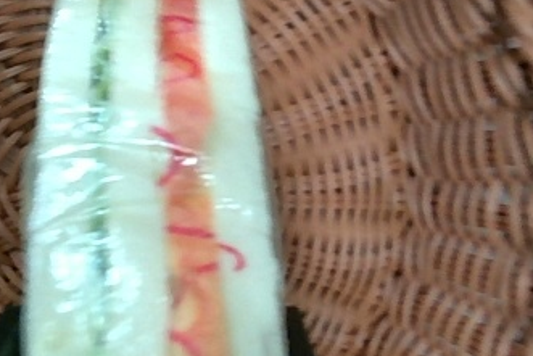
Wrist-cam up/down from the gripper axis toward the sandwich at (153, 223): Up.
